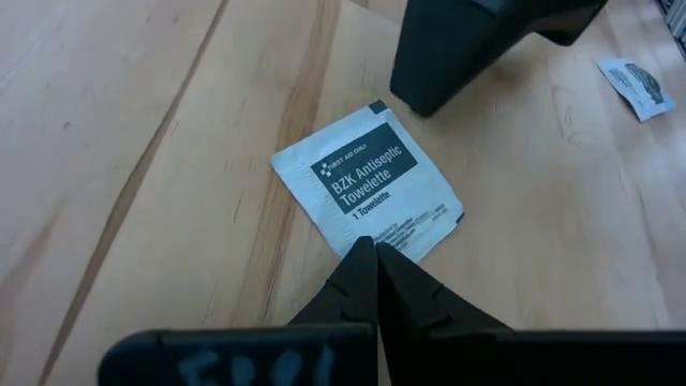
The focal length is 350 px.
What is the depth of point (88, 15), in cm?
10.3
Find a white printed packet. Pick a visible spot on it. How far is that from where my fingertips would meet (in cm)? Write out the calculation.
Where the fingertips would meet: at (378, 256), depth ≈ 11.0 cm
White printed packet: at (368, 186), depth ≈ 11.4 cm
Ahead = object depth - fingertip depth = 11.4 - 11.0 = 0.4 cm
Right of the fingertips ≈ -0.3 cm
Down from the fingertips ≈ -2.2 cm
Total distance = √(ahead² + right² + down²) = √(0.4² + (-0.3)² + (-2.2)²) = 2.3 cm
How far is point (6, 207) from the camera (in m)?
0.078
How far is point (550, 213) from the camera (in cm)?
14.2
